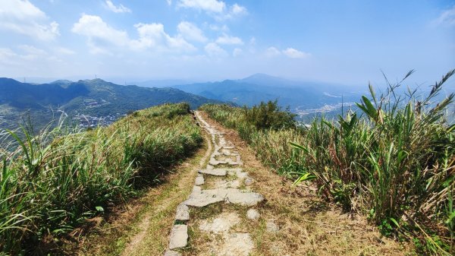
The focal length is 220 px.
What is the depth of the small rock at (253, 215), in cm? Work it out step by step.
Edge pixels: (246, 214), (260, 214)
Real span ~ 21.7 cm
Span in pixels = 260 - 246 = 14 px
Depth = focal length * real span / span in pixels = 220 * 21.7 / 14 = 341.0 cm
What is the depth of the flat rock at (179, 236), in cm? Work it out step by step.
Edge pixels: (178, 224), (178, 248)
Real span ~ 32.0 cm
Span in pixels = 248 - 224 = 24 px
Depth = focal length * real span / span in pixels = 220 * 32.0 / 24 = 293.3 cm
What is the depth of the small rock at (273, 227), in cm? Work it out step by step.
Edge pixels: (266, 226), (278, 226)
Real span ~ 18.0 cm
Span in pixels = 278 - 266 = 12 px
Depth = focal length * real span / span in pixels = 220 * 18.0 / 12 = 330.0 cm
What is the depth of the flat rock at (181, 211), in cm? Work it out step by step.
Edge pixels: (182, 202), (182, 220)
Real span ~ 28.2 cm
Span in pixels = 220 - 202 = 18 px
Depth = focal length * real span / span in pixels = 220 * 28.2 / 18 = 344.7 cm
